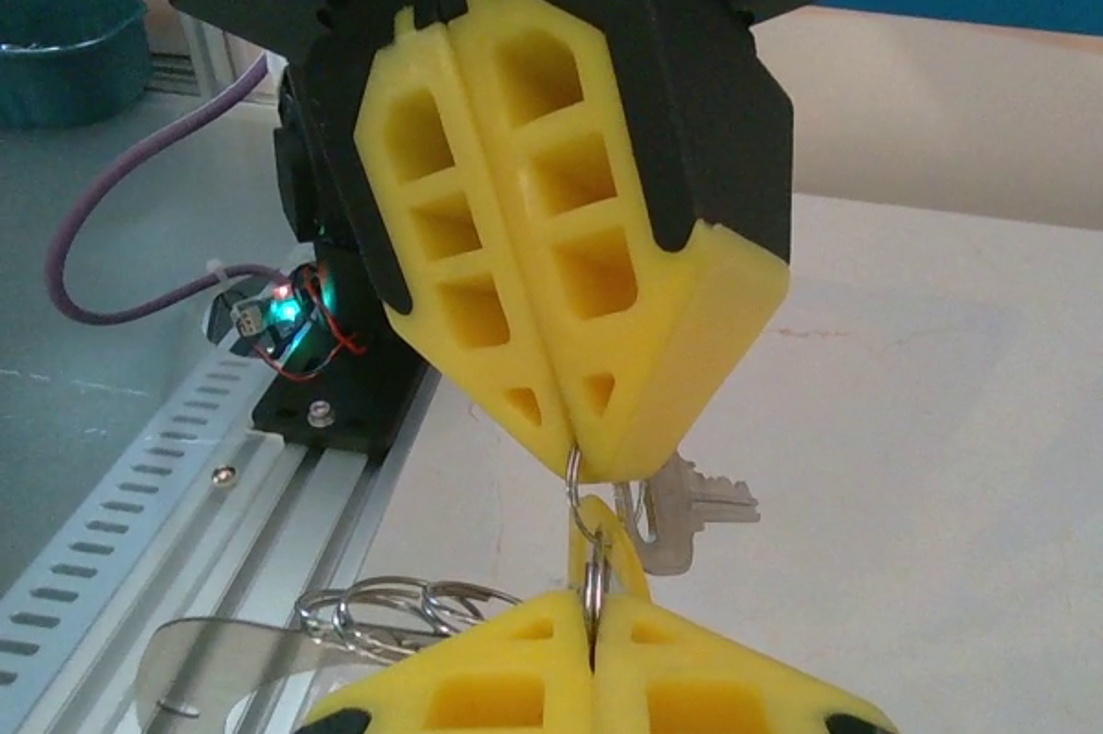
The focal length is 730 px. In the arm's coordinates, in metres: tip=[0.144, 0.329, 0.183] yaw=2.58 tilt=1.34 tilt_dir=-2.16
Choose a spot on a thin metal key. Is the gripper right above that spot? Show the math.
Thin metal key: pixel (682, 501)
Going straight down, the gripper lands at: (596, 631)
Gap right in the image: about 0.014 m
Gap up in the image: about 0.028 m
Image right, in the arm's axes = (cos(yaw), sin(yaw)) = (cos(2.58), sin(2.58)) = (-0.846, 0.533)
Image up, in the arm's axes = (-sin(yaw), cos(yaw)) = (-0.533, -0.846)
Move = gap right * image right + gap up * image up = 0.014 * (-0.846, 0.533) + 0.028 * (-0.533, -0.846) = (-0.027, -0.016) m
Goal = tip + move = (0.144, 0.329) + (-0.027, -0.016) = (0.117, 0.313) m
Distance to move = sqrt((-0.027)^2 + (-0.016)^2) = 0.031 m
Lined up (within 0.02 m)? 0.031 >= 0.02, so no
